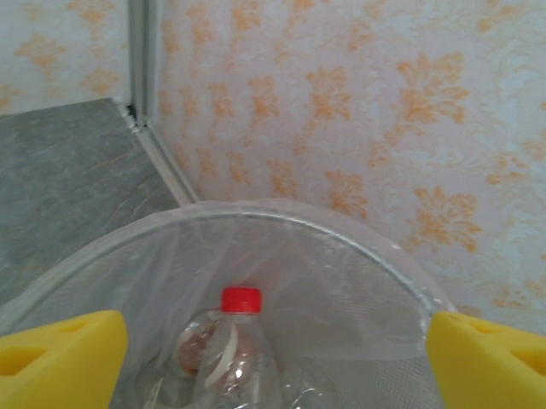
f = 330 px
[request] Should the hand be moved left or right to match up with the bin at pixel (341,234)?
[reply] Right
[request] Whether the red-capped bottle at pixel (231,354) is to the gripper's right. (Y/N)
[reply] N
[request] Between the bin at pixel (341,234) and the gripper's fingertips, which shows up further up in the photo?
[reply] The bin at pixel (341,234)
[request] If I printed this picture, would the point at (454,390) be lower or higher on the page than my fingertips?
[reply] Lower
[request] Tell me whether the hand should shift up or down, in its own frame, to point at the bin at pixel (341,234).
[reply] Down
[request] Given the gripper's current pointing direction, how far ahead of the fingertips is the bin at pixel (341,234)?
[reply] About 0.110 metres
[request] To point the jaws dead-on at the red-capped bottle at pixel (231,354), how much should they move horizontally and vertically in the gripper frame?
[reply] 0.035 metres to the left, 0.148 metres down
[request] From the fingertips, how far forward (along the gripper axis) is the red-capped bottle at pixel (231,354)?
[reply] About 0.113 metres
